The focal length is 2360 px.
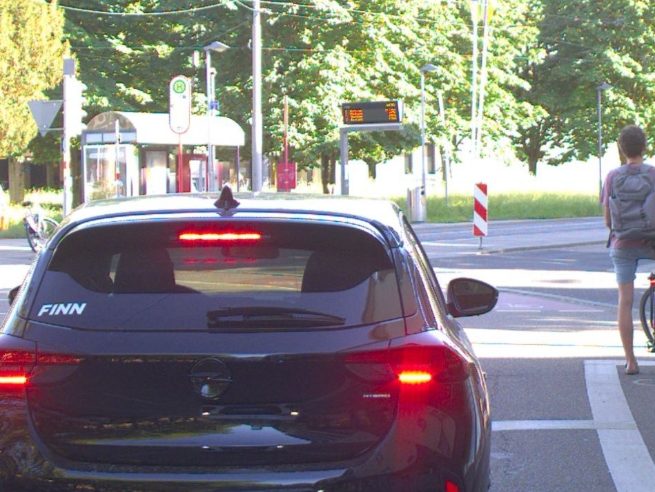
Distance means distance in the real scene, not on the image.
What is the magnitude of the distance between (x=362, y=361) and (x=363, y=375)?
0.16 feet

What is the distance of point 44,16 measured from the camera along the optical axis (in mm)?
63986

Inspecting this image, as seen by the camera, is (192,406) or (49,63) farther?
(49,63)

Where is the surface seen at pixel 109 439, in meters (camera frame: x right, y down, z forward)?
(-0.64, 0.57, 7.01)

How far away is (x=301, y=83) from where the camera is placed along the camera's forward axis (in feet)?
247

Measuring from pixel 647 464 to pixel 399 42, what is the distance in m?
65.4

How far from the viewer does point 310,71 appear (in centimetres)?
7657

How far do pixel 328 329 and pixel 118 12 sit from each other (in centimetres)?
7017

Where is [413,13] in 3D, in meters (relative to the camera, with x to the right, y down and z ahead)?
(2.86, -7.64, 78.20)

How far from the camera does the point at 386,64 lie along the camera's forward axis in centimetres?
7970

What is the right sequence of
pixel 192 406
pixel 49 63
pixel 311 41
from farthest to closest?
pixel 311 41
pixel 49 63
pixel 192 406

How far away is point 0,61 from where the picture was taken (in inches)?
2516

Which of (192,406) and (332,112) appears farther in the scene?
(332,112)

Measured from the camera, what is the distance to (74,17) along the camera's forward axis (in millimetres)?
64640

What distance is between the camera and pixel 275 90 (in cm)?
7732

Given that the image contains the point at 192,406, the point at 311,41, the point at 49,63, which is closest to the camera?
the point at 192,406

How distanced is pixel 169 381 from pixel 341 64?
6898 centimetres

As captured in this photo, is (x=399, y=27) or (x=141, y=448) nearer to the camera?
(x=141, y=448)

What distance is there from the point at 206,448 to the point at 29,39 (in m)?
56.8

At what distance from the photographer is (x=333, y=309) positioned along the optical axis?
720 cm

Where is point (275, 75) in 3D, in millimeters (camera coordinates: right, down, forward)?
(-1655, -5418, 75896)

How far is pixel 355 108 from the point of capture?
76.7m

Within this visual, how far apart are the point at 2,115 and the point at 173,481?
5713cm
